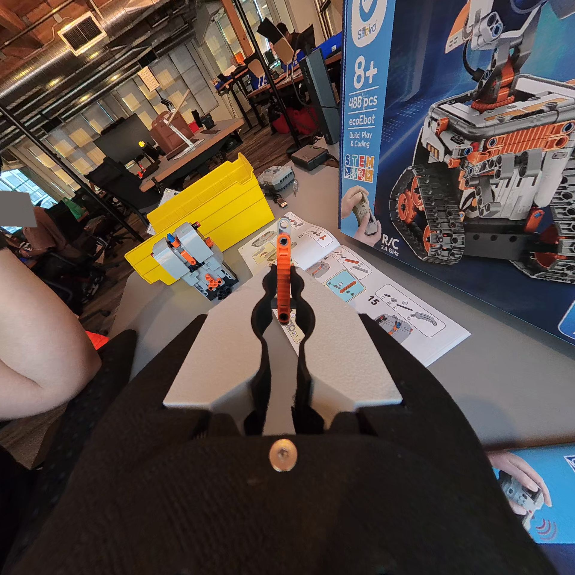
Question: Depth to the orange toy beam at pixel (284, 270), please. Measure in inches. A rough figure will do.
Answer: 5 inches

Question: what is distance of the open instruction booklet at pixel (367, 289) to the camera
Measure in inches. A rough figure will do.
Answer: 10 inches

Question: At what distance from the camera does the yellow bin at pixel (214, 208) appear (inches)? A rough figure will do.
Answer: 17 inches

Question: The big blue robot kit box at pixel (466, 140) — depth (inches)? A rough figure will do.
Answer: 6 inches

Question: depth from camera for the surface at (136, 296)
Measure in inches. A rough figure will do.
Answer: 22 inches

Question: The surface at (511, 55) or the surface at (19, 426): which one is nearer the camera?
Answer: the surface at (511, 55)

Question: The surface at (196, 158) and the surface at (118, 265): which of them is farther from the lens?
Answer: the surface at (118, 265)

